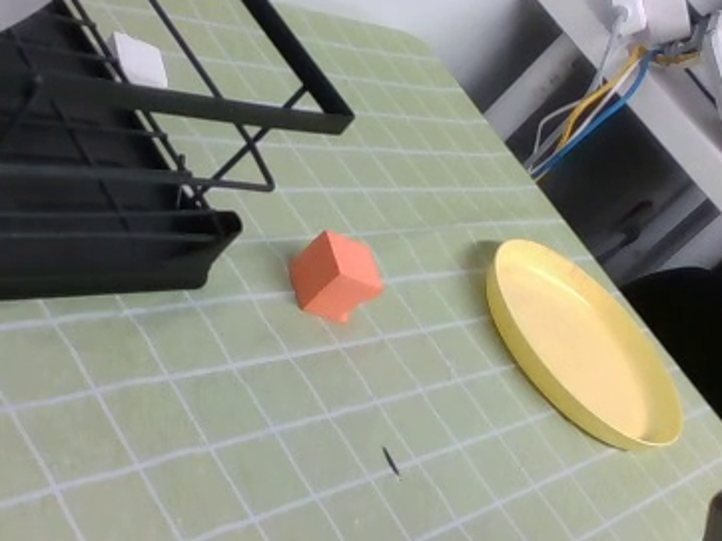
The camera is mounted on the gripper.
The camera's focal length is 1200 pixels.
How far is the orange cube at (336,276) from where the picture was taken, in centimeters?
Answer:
70.2 cm or so.
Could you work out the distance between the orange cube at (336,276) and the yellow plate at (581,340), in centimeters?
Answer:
Just about 31.9 cm.
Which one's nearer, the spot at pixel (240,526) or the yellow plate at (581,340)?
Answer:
the spot at pixel (240,526)
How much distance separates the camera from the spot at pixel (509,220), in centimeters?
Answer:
It's 103.8 cm away.
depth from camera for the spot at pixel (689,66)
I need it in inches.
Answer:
Its depth is about 53.6 in.
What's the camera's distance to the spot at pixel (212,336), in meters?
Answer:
About 0.638 m.
